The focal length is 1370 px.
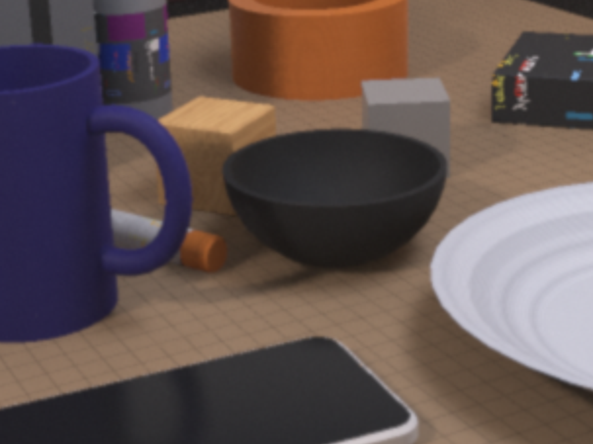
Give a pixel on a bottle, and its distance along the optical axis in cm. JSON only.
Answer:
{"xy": [130, 18], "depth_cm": 69.5}

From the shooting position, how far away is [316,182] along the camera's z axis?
59.3 centimetres

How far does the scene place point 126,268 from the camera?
500mm

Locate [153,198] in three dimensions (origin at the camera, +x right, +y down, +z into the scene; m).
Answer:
(-0.065, -0.011, 0.626)

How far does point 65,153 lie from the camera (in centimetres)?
47.8

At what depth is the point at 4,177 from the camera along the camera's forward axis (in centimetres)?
47.2

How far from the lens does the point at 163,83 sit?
0.719 metres

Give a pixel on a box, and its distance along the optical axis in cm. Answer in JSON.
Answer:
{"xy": [572, 81], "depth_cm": 68.7}

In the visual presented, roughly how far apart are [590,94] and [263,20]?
0.182m

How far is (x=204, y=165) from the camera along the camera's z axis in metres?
0.598

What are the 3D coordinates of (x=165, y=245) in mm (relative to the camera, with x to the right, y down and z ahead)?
(-47, 8, 491)

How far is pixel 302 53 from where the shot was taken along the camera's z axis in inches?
29.37

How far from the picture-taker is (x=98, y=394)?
17.51 inches
